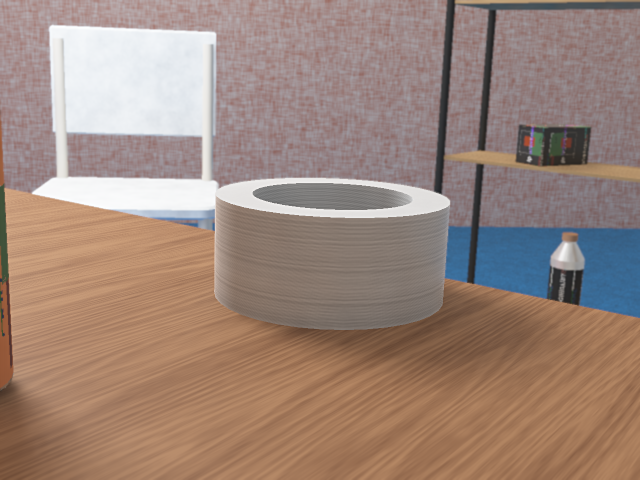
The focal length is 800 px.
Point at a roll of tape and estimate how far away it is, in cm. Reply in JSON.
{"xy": [330, 252], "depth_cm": 33.0}
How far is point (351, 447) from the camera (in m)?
0.24
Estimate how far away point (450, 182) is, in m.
3.99
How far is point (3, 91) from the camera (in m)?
3.65
